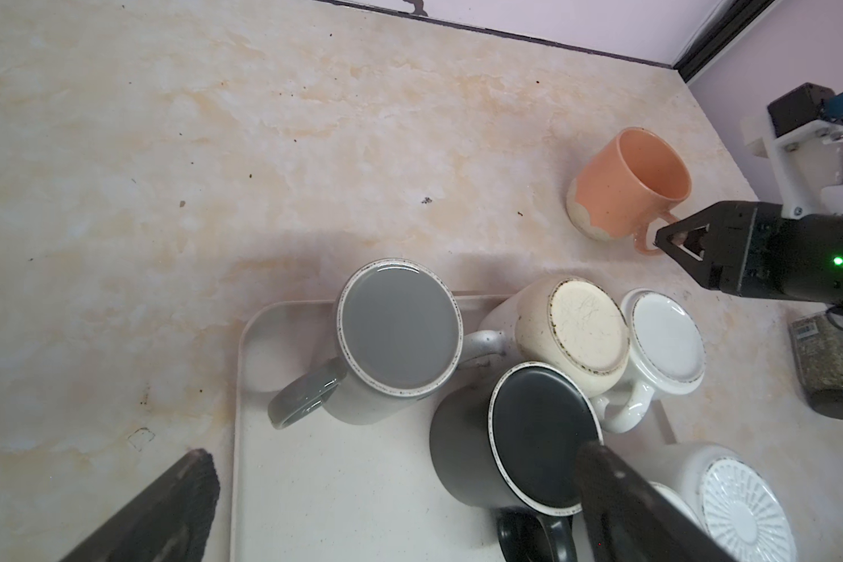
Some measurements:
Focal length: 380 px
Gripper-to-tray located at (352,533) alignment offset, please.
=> Left by 27 millimetres; down by 188 millimetres
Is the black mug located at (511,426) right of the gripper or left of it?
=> Right
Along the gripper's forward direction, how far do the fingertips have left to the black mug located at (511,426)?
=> 97 millimetres
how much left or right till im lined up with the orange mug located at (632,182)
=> Right by 239 millimetres
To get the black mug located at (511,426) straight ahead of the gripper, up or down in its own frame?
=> Down
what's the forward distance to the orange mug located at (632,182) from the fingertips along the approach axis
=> 302 millimetres
